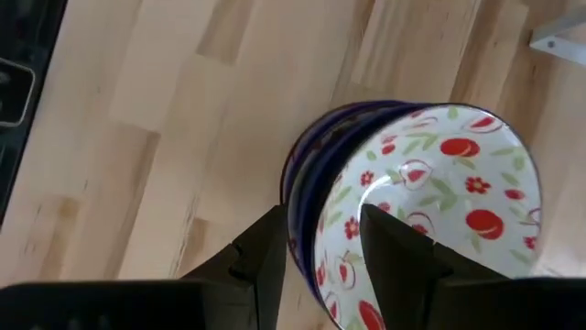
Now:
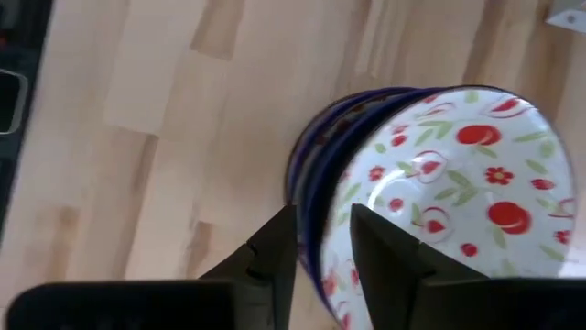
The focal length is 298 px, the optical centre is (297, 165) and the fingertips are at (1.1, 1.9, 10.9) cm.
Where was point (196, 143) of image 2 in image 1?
[196, 143]
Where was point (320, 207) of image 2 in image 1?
[314, 207]
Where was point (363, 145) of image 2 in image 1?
[355, 151]
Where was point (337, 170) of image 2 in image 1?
[331, 174]
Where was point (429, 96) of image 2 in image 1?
[416, 111]
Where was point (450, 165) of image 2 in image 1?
[434, 174]
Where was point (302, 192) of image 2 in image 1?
[297, 193]
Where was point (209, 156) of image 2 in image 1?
[208, 156]
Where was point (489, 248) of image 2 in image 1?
[466, 252]
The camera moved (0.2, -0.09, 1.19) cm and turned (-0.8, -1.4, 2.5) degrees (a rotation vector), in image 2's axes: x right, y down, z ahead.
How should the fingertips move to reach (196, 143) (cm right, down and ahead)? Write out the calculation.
Match in image 1: (196, 143)
Lens distortion: small
Corrected for the turn = (196, 143) rotated by (0.8, 1.4, -2.5) degrees = (203, 143)
Shift in x = 203 − 196 = 7 px, too small to triangulate
Estimated depth ≈ 22.7 cm
Right of the camera = (x − centre x) × depth / focal length = (196 − 297) × 22.7 / 298 = -7.7 cm
Down from the camera = (y − centre y) × depth / focal length = (143 − 165) × 22.7 / 298 = -1.7 cm
From the fingertips = (right, down, depth) − fingertips = (-7.7, -1.7, 22.7) − (1.1, 1.9, 10.9) = (-8.8, -3.6, 11.8) cm
Would the fingertips close on that exact spot? no
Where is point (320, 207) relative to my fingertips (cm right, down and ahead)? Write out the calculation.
Match in image 1: (314, 207)
Lens distortion: small
Corrected for the turn = (314, 207) rotated by (0.8, 1.4, -2.5) degrees = (323, 202)
Shift in y = 202 − 207 = -5 px, too small to triangulate
Estimated depth ≈ 11.1 cm
Right of the camera = (x − centre x) × depth / focal length = (320 − 297) × 11.1 / 298 = 0.9 cm
Down from the camera = (y − centre y) × depth / focal length = (207 − 165) × 11.1 / 298 = 1.6 cm
From the fingertips = (right, down, depth) − fingertips = (0.9, 1.6, 11.1) − (1.1, 1.9, 10.9) = (-0.2, -0.3, 0.2) cm
Would the fingertips close on that exact spot? yes
